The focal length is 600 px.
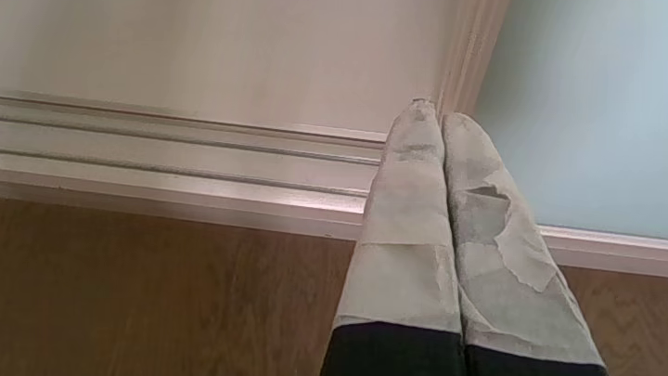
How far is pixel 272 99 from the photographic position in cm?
71.6

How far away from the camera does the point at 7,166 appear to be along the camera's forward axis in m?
0.702

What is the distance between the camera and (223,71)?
73.1 centimetres

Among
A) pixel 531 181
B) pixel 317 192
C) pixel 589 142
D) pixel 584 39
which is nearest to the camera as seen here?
pixel 584 39

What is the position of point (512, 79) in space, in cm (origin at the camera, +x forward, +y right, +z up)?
(38.1, 11.8, 7.1)

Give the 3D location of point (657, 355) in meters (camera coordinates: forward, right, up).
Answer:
(0.661, 0.372, -0.192)

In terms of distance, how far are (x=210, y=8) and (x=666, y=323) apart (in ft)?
2.220

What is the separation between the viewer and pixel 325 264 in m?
0.713

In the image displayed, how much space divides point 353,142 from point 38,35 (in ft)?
1.365

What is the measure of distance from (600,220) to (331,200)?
28.7 cm

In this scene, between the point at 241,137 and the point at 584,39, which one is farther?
the point at 241,137

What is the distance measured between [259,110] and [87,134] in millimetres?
199

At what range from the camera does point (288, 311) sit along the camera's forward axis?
0.694 m

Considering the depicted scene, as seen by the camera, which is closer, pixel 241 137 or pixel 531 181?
pixel 531 181

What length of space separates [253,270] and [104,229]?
7.40 inches

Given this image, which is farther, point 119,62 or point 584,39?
point 119,62

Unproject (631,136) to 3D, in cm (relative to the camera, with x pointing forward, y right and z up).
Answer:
(42.8, 22.4, 3.8)

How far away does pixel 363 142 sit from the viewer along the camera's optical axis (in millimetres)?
696

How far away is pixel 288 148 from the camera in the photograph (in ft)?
2.282

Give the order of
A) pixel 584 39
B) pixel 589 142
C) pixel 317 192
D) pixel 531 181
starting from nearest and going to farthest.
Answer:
pixel 584 39
pixel 589 142
pixel 531 181
pixel 317 192

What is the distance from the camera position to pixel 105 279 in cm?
71.5

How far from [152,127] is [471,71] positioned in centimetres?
44.7

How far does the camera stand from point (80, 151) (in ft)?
2.306
